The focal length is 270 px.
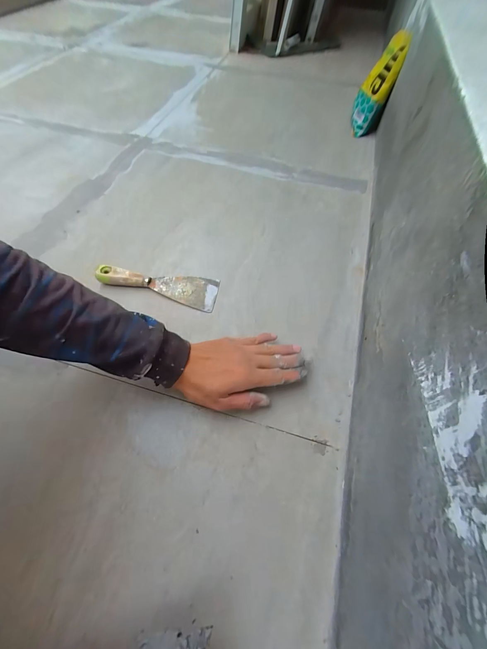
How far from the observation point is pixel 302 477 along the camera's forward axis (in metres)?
0.324

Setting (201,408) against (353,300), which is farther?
(353,300)

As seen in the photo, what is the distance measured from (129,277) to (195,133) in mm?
546

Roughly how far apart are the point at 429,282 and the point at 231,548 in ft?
1.101

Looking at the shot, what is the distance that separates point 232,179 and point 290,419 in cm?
56.3

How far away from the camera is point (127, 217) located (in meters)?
0.566

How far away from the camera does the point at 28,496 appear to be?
1.010 feet

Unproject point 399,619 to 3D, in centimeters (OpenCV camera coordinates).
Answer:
(9.9, 18.6, 17.0)

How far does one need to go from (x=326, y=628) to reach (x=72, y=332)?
1.241 ft

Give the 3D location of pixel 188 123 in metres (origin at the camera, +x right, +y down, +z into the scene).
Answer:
(-0.158, -0.580, 0.775)

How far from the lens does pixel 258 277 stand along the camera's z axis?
489 mm

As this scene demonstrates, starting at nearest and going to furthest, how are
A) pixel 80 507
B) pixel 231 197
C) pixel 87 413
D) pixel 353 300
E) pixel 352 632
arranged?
1. pixel 352 632
2. pixel 80 507
3. pixel 87 413
4. pixel 353 300
5. pixel 231 197

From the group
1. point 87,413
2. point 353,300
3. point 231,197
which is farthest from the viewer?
point 231,197

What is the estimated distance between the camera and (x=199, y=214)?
0.590 m

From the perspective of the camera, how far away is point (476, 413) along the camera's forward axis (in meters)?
0.155

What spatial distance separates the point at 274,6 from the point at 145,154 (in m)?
1.224

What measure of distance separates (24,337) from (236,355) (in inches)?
8.72

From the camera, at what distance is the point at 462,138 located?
0.258 meters

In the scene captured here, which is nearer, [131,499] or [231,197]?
[131,499]

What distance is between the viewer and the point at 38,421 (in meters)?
0.345

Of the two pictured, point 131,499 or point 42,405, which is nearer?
point 131,499

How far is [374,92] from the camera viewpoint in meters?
0.720

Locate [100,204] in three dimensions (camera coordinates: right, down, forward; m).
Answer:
(-0.307, -0.257, 0.576)
